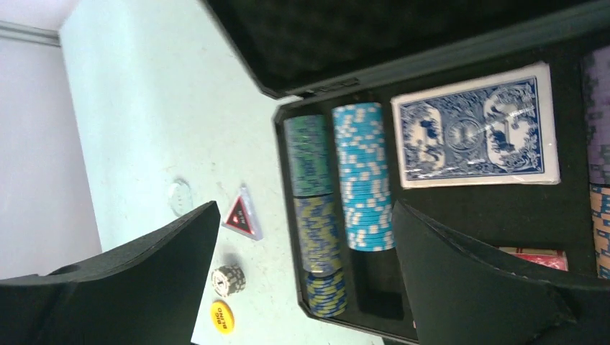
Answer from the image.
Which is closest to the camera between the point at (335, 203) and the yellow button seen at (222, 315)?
The point at (335, 203)
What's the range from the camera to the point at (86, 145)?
72.4cm
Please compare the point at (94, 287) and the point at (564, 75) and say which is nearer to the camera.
The point at (94, 287)
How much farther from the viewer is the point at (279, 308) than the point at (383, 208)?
17.0cm
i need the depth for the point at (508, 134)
18.1cm
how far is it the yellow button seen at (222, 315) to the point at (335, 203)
32.3cm
